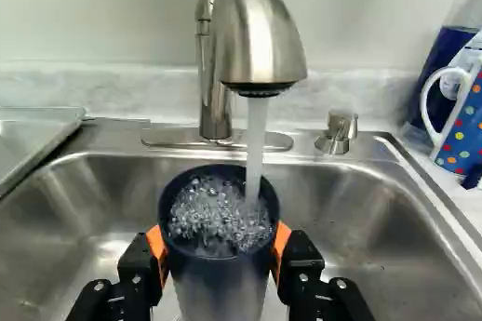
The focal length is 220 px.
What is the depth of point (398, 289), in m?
0.280
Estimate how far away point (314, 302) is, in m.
0.109
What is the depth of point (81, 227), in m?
0.411
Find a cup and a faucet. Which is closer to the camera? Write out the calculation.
Cup: at (473, 136), depth ≈ 28.0 cm
Faucet: at (249, 45), depth ≈ 11.2 cm
Depths: 11.2 < 28.0
Closer to the camera: faucet
